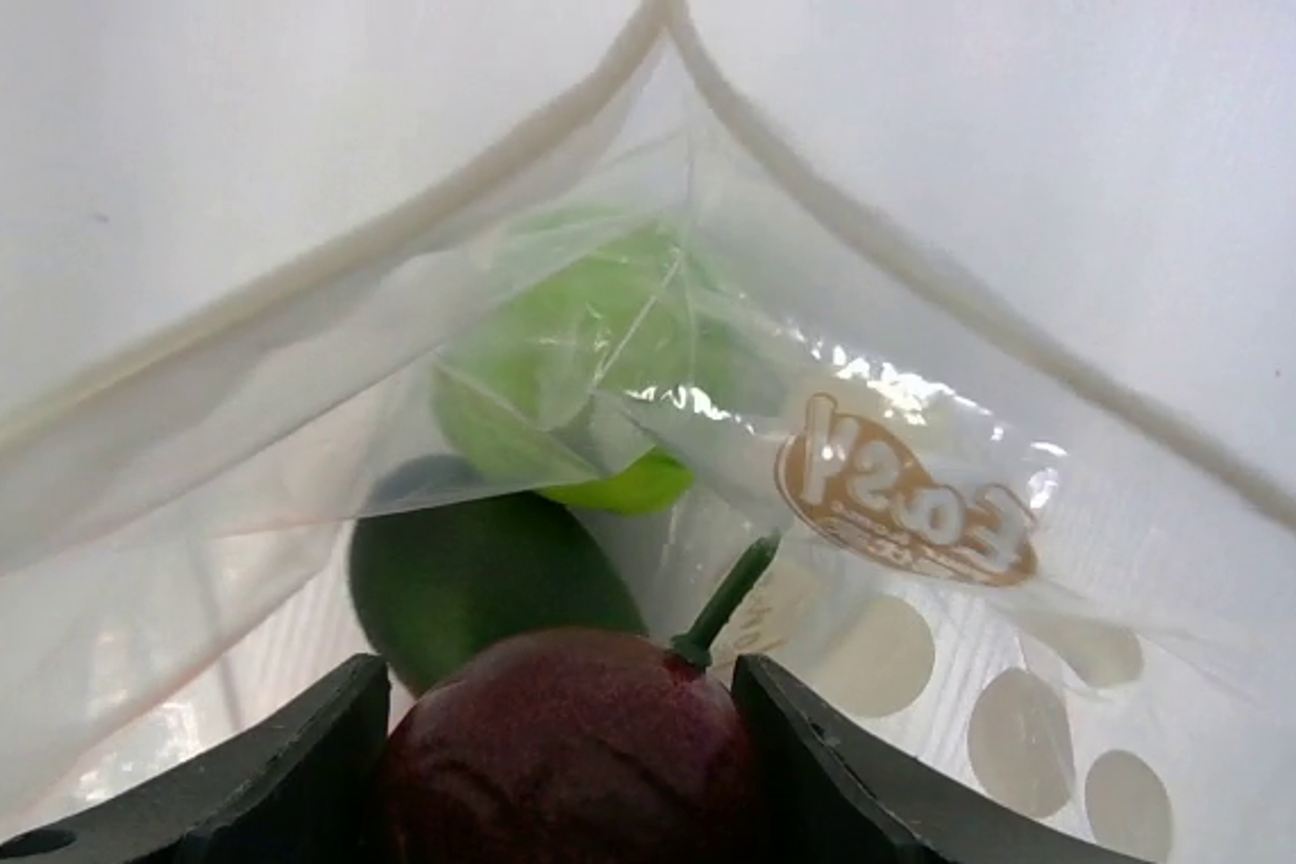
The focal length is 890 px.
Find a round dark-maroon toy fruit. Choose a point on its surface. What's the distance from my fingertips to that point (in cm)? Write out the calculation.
Where the fingertips would meet: pixel (563, 672), depth ≈ 14.9 cm
Round dark-maroon toy fruit: pixel (568, 856), depth ≈ 10.3 cm
Forward = object depth − fingertip depth = 10.3 − 14.9 = -4.6 cm
Right of the fingertips ≈ 0.2 cm
Down from the fingertips ≈ 1.5 cm
Total distance = √(forward² + right² + down²) = √((-4.6)² + 0.2² + 1.5²) = 4.8 cm
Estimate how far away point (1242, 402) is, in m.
0.215
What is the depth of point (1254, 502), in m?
0.217
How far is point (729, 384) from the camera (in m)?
0.223
